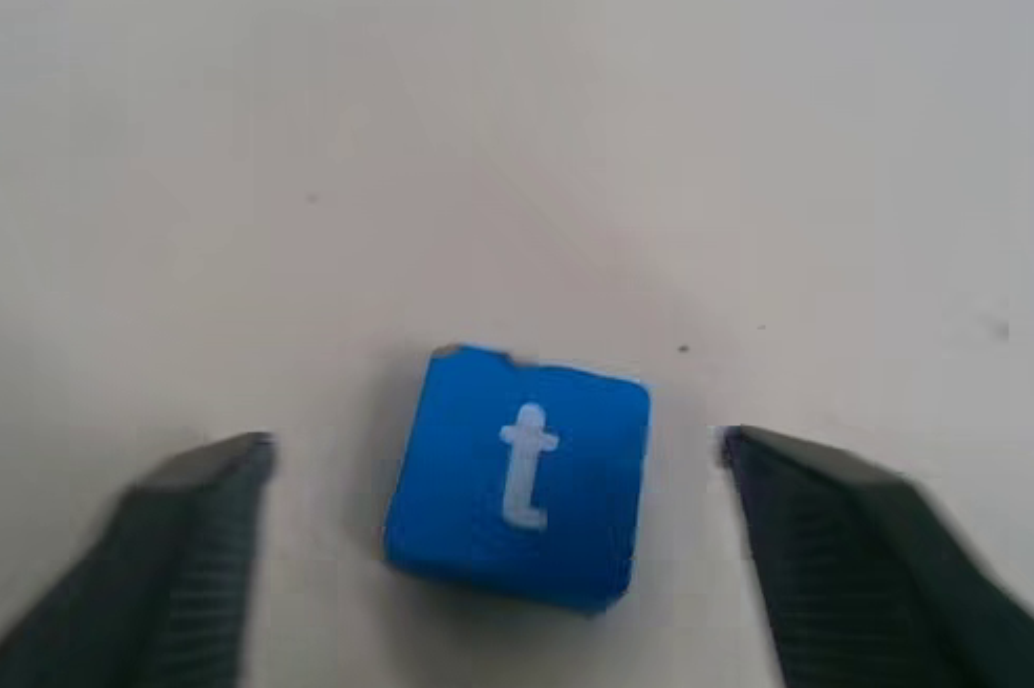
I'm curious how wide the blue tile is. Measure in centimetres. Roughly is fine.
Approximately 3 cm
